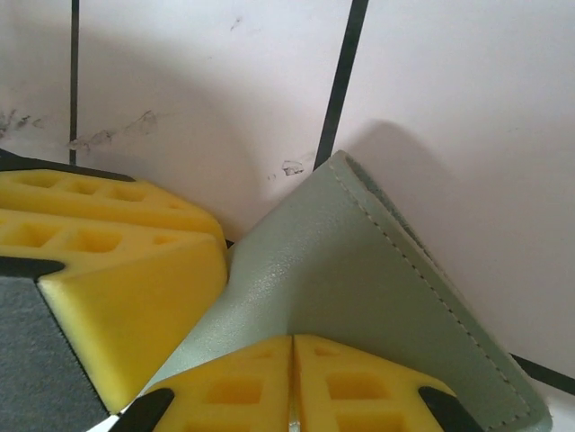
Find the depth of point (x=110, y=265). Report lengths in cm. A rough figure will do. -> Approximately 7 cm
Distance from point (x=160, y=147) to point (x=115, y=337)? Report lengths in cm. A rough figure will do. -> Approximately 7 cm
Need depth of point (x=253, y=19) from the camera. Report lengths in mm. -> Approximately 95 mm
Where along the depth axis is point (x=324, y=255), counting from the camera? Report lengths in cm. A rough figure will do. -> Approximately 8 cm
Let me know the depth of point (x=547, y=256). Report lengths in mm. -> Approximately 77 mm
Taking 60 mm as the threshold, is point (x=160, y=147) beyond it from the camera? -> Yes
